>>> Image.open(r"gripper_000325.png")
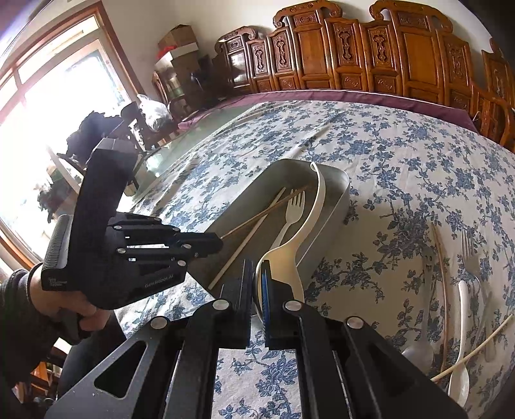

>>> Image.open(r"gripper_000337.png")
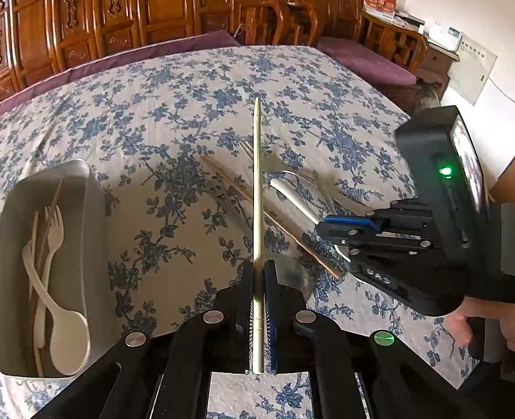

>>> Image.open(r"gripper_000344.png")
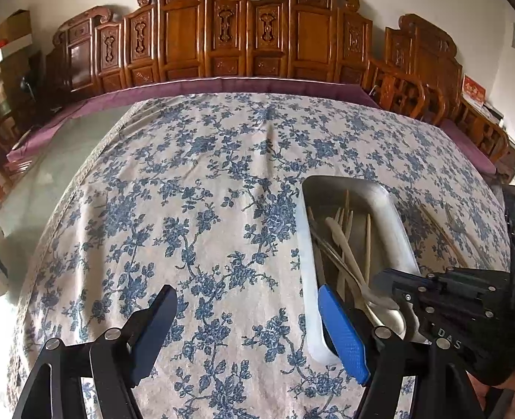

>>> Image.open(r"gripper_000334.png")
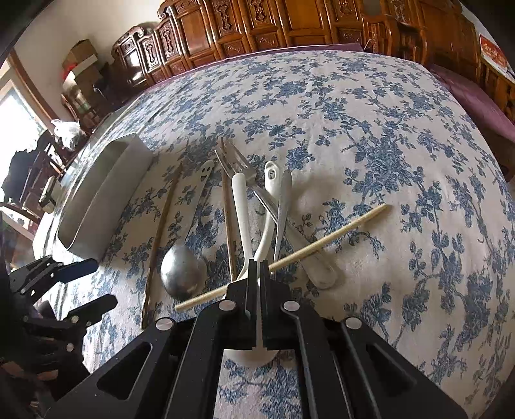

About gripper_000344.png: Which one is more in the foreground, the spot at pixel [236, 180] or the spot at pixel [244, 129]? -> the spot at pixel [236, 180]
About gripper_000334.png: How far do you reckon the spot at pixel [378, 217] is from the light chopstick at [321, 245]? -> approximately 5.7cm
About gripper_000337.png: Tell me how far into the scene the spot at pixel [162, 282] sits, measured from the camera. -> approximately 20.2cm
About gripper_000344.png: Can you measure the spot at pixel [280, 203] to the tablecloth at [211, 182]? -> approximately 10.6cm
